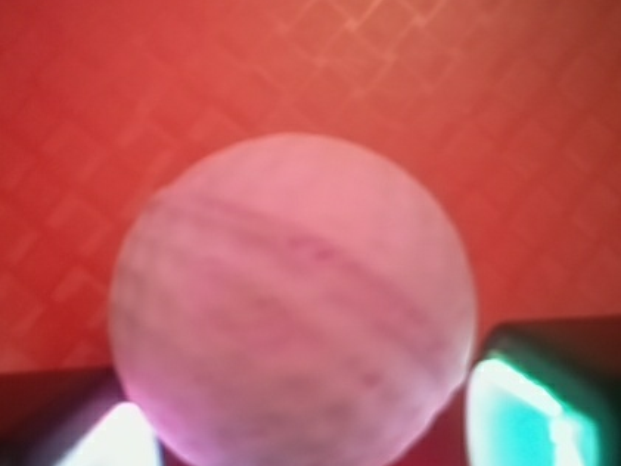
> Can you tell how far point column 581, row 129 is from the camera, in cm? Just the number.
8.1
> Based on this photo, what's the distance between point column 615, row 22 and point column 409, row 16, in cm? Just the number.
3.8
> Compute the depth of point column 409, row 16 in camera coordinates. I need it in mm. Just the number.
78
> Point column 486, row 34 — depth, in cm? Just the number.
7.9
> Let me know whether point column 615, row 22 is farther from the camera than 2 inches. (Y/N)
Y
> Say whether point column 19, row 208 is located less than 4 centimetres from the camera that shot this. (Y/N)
N
